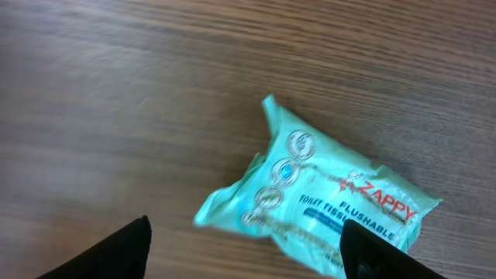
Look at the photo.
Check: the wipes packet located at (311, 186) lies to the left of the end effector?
No
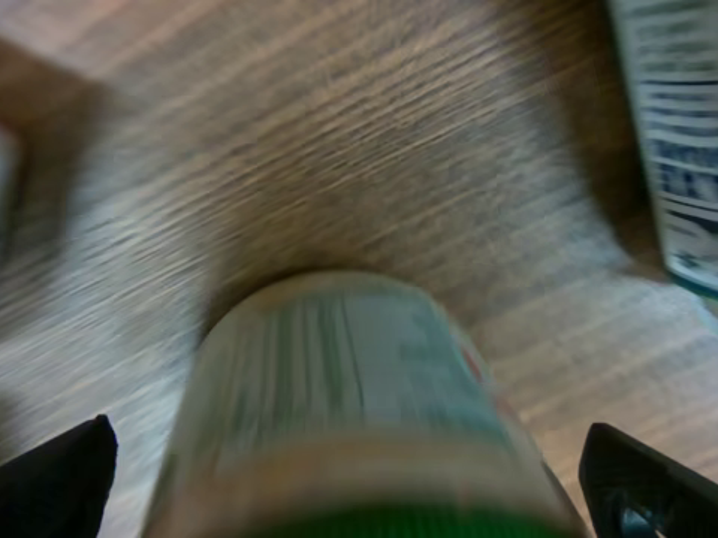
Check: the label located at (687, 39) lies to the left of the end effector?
No
